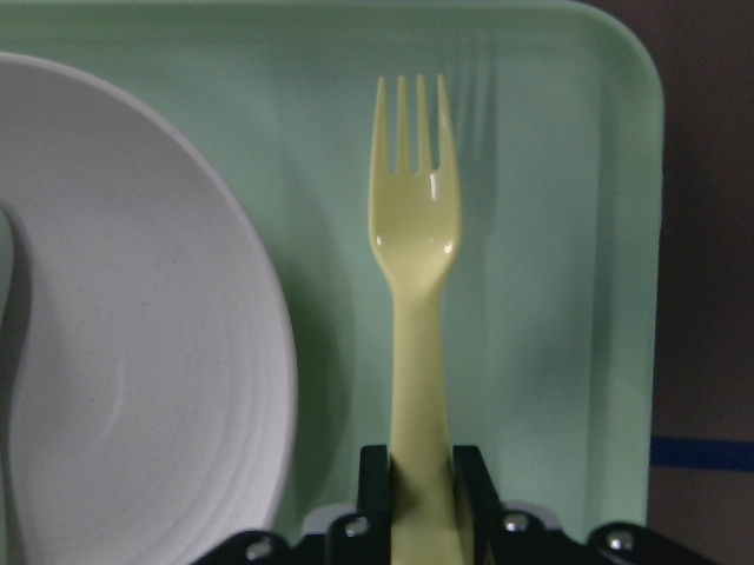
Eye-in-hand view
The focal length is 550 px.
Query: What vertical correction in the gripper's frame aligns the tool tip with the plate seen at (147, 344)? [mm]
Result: The gripper should go 36 mm up.
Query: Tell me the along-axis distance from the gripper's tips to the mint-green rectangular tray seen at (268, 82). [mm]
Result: Around 33 mm forward.
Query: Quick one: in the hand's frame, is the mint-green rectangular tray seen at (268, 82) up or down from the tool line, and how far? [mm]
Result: That's 122 mm up, gripper frame.
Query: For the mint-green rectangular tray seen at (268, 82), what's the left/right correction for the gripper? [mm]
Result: 49 mm left.
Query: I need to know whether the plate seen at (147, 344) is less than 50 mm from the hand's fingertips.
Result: Nope.
